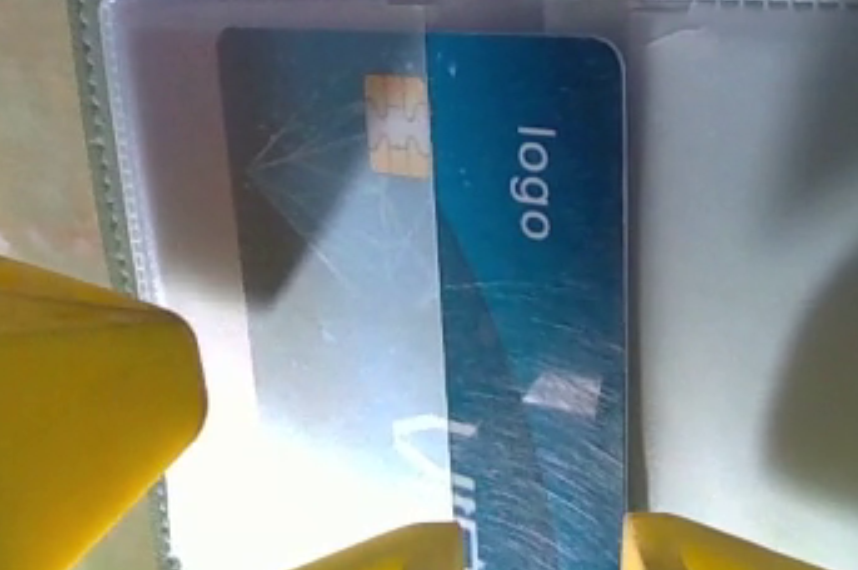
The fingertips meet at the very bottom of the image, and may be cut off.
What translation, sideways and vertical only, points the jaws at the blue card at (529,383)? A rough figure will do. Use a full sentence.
Aligning the claw with the blue card at (529,383) in the gripper's own frame takes 0 centimeters to the left and 1 centimeter up.
